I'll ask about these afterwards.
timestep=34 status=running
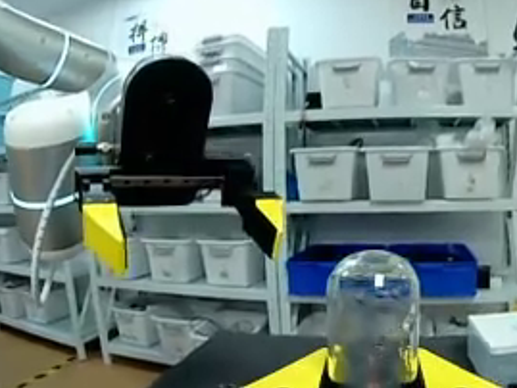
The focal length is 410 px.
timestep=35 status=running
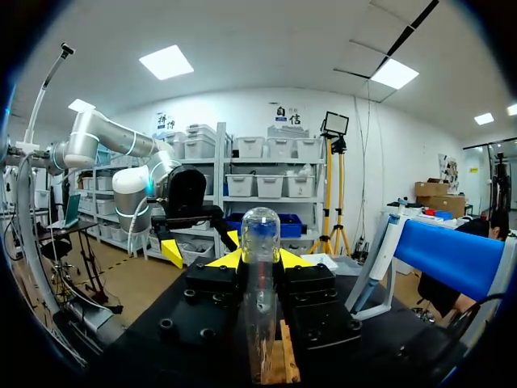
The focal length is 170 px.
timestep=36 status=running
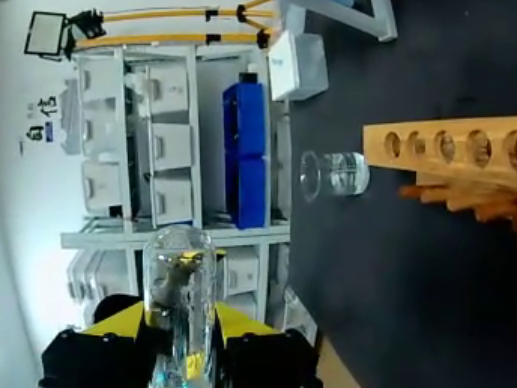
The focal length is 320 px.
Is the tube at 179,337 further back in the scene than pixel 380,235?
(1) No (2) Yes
1
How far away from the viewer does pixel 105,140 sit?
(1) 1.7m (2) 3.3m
1
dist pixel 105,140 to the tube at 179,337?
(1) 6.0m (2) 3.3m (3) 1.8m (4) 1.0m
3
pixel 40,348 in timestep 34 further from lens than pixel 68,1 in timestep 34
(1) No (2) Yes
1
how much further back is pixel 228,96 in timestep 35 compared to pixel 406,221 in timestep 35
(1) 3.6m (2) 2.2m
2
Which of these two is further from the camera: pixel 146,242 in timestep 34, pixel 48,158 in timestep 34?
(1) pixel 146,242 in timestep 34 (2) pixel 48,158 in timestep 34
1
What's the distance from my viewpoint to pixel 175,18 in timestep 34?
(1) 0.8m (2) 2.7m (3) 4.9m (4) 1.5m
2
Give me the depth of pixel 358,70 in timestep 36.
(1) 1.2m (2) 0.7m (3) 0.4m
3
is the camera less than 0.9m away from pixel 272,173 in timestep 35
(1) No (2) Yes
1
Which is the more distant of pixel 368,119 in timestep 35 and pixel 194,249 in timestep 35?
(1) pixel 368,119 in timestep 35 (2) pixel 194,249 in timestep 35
1
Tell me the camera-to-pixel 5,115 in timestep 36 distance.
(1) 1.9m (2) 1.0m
1
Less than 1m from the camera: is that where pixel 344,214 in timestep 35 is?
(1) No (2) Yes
1
